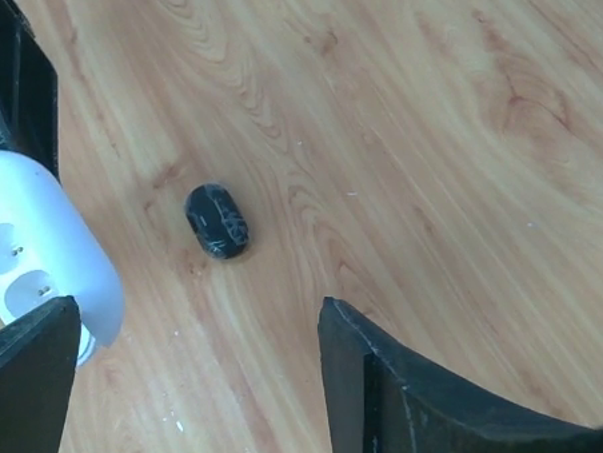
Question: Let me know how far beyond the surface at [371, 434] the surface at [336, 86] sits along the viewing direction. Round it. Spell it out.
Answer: sixteen inches

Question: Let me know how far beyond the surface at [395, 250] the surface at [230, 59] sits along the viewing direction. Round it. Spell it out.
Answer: four inches

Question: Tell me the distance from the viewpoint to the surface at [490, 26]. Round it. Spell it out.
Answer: nineteen inches

